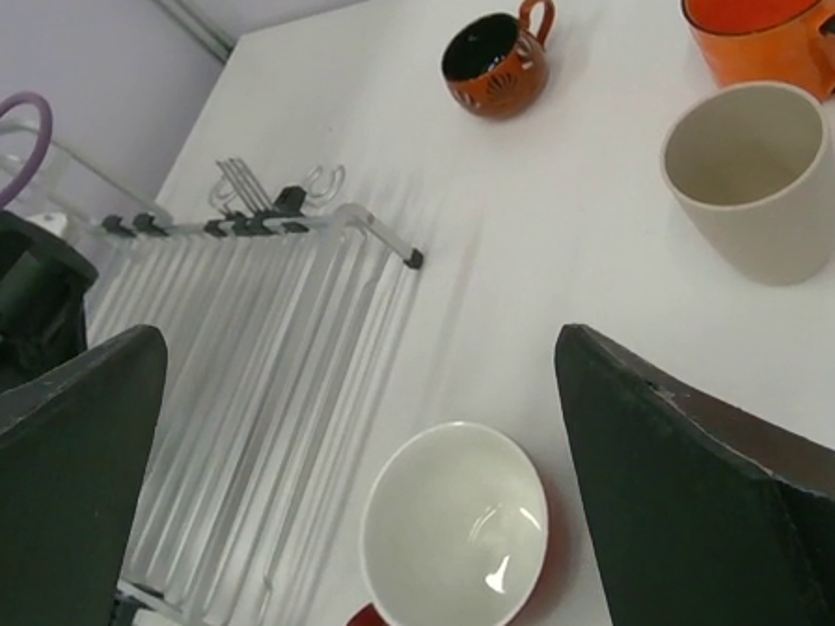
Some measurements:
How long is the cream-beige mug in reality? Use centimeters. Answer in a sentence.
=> End to end, the cream-beige mug spans about 11.5cm.
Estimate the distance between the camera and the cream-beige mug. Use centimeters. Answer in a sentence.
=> The picture puts the cream-beige mug at a depth of 40.7cm.
